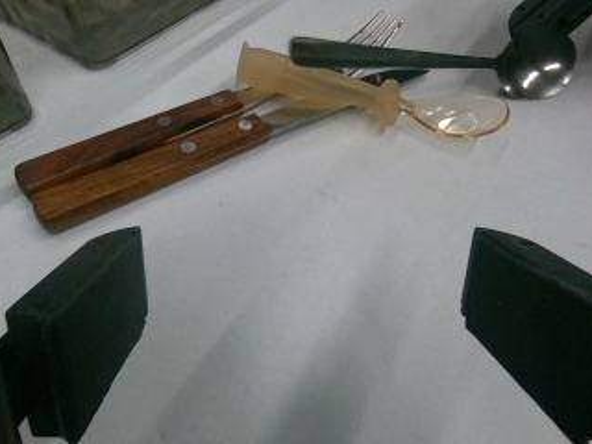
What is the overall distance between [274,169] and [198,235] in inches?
1.82

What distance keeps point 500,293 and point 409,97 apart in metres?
0.157

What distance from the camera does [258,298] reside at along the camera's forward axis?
0.138 meters

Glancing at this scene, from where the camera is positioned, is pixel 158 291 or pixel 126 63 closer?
pixel 158 291

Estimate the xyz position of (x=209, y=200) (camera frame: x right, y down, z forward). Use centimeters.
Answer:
(-3.5, -0.9, 16.0)

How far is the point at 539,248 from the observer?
0.085 metres

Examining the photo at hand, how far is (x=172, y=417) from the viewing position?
0.113 m

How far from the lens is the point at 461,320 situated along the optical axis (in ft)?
0.472

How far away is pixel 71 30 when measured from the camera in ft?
0.601

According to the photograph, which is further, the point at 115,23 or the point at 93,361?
the point at 115,23

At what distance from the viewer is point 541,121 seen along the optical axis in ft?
0.717

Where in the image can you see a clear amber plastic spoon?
(357,97)

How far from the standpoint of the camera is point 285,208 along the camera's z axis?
0.163 m

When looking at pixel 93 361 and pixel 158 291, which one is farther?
pixel 158 291

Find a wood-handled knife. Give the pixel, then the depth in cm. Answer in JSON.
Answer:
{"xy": [145, 171], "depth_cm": 15.1}

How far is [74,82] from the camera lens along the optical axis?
0.191 metres

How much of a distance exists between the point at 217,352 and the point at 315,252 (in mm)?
51

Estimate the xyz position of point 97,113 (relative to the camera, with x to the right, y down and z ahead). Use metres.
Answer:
(-0.093, -0.050, 0.181)
